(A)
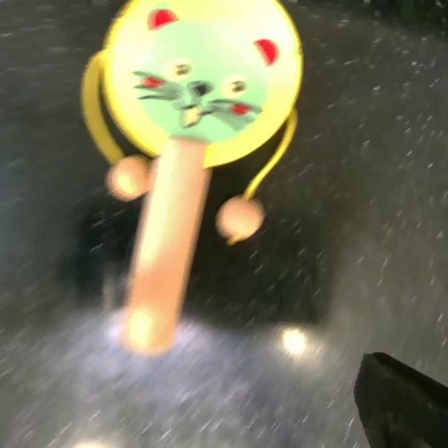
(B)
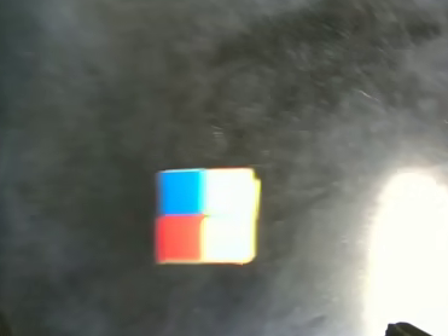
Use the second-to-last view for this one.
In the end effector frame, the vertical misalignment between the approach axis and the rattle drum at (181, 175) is thirty-six millimetres up.
